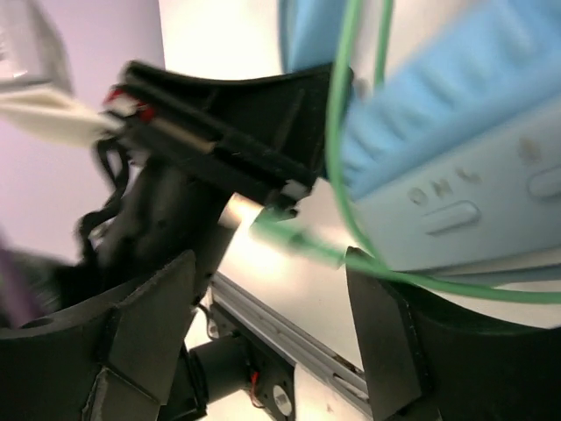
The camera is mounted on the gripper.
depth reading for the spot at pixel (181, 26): 45 cm
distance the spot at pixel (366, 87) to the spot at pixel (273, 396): 32 cm
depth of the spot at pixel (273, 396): 37 cm
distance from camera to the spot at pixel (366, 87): 21 cm
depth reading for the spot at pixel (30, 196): 51 cm
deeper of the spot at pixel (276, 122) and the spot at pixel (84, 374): The spot at pixel (276, 122)
